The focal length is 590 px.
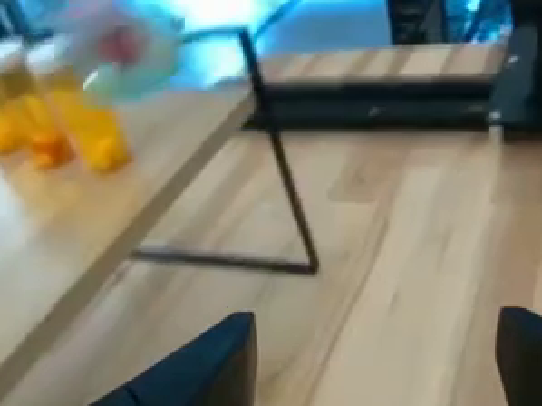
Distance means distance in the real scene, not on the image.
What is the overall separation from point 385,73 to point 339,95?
8.3cm

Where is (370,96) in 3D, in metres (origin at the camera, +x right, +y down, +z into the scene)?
(0.101, -0.105, 0.586)

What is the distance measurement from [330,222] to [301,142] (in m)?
0.139

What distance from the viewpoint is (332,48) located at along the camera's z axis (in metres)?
2.781

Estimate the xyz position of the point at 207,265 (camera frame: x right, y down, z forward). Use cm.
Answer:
(-4.8, 4.9, 46.1)

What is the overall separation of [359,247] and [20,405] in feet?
0.830

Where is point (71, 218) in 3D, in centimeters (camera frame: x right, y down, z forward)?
(-9.0, 0.7, 27.5)

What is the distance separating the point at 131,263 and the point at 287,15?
302.8cm

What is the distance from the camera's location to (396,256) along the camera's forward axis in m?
0.411

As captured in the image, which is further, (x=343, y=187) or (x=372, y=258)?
(x=343, y=187)

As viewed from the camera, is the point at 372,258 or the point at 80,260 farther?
the point at 372,258

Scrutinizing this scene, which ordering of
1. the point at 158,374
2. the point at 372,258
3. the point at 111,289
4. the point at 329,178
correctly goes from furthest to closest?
the point at 329,178 → the point at 111,289 → the point at 372,258 → the point at 158,374

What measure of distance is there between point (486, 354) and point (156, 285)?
25.1cm

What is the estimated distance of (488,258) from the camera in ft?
1.263

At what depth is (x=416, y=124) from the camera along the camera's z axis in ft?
1.771

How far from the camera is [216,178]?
1.858 ft

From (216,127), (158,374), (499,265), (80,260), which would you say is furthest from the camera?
(499,265)

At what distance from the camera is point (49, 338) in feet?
0.726

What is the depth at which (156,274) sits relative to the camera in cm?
46.9

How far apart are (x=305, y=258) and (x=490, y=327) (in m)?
0.147

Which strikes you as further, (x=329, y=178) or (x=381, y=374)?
(x=329, y=178)

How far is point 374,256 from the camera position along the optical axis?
0.418 m

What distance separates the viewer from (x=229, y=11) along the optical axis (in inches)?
140.70
